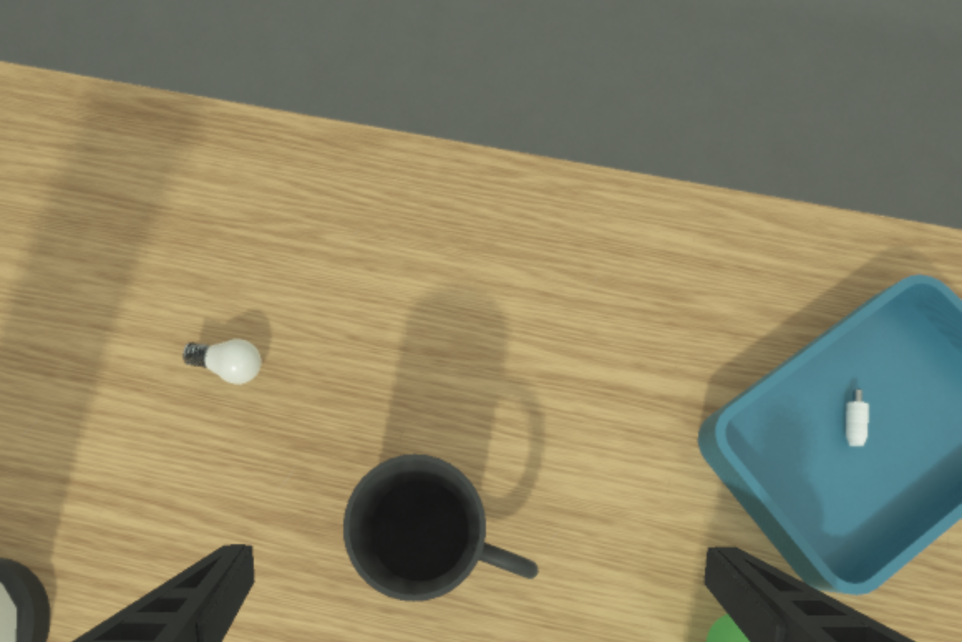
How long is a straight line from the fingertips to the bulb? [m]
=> 0.310 m
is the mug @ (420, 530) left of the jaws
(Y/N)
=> Y
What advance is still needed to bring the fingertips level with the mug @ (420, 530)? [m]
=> 0.241 m
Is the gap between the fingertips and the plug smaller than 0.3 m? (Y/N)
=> N
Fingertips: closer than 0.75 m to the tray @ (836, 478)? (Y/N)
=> Y
